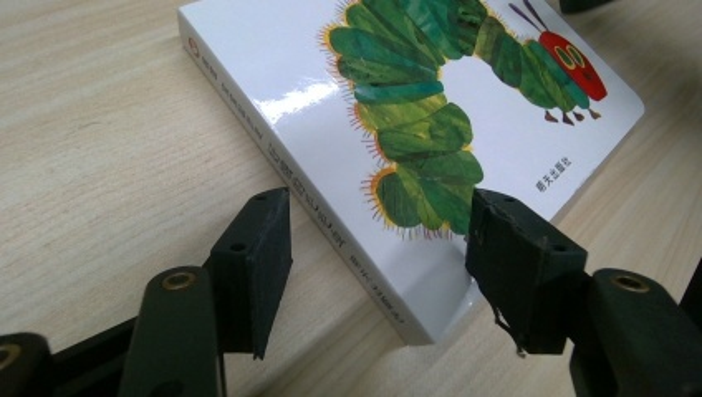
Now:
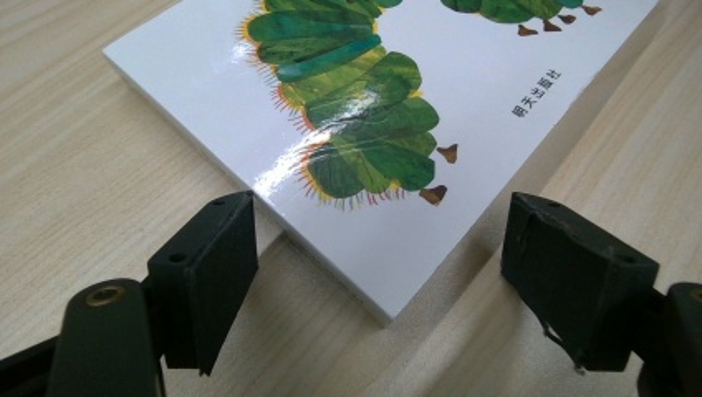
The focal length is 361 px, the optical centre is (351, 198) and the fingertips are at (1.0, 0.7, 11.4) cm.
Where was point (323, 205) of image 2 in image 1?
[387, 230]
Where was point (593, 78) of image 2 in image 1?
[592, 172]
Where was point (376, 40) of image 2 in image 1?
[439, 87]
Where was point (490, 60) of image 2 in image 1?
[522, 135]
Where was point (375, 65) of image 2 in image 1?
[437, 110]
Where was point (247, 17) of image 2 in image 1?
[329, 24]
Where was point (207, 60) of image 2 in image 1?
[288, 55]
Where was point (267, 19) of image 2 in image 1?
[347, 32]
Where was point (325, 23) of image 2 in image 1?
[398, 56]
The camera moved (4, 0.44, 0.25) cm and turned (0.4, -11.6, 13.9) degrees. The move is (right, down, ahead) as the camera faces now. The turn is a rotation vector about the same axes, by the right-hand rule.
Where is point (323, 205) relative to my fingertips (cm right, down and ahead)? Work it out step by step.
Match in image 1: (387, 230)
Lens distortion: small
With the camera's turn undone = (387, 230) rotated by (-0.4, 11.6, -13.9) degrees = (470, 215)
Shift in x = 470 - 323 = 147 px
Pixels from centre = 470 - 351 = 119 px
Depth = (focal length * move right - pixels from centre * move ahead) / shift = (361 * 4 - 119 * 0.25) / 147 = (1444 - 29.75) / 147 = 1414.25 / 147 = 9.6 cm
Right of the camera = (x - centre x) * depth / focal length = (323 - 351) * 9.6 / 361 = -0.7 cm
Down from the camera = (y - centre y) * depth / focal length = (205 - 198) * 9.6 / 361 = 0.2 cm
Offset = (right, down, depth) - fingertips = (-0.7, 0.2, 9.6) - (1.0, 0.7, 11.4) = (-1.7, -0.5, -1.8) cm
Between the fingers? maybe
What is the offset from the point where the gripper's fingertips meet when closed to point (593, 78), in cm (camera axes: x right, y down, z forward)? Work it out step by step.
Match in image 1: (592, 172)
Lens distortion: small
With the camera's turn undone = (592, 172) rotated by (-0.4, 11.6, -13.9) degrees = (698, 93)
Shift in x = 698 - 593 = 105 px
Pixels from centre = 698 - 351 = 347 px
Depth = (focal length * move right - pixels from centre * move ahead) / shift = (361 * 4 - 347 * 0.25) / 105 = (1444 - 86.75) / 105 = 1357.25 / 105 = 12.9 cm
Right of the camera: about 8.8 cm
Down from the camera: about -4.4 cm
Offset = (right, down, depth) - fingertips = (8.8, -4.4, 12.9) - (1.0, 0.7, 11.4) = (7.8, -5.1, 1.5) cm
Between the fingers? no
